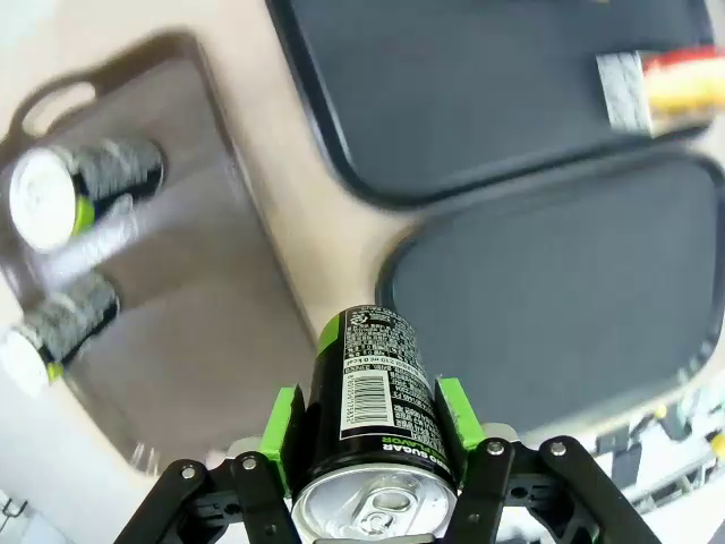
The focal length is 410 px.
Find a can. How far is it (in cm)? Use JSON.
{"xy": [376, 481], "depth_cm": 9.4}
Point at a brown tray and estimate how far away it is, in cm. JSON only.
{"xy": [182, 379], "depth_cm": 35.4}
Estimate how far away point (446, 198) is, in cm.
27.9
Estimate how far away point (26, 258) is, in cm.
29.4
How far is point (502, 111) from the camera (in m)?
0.251
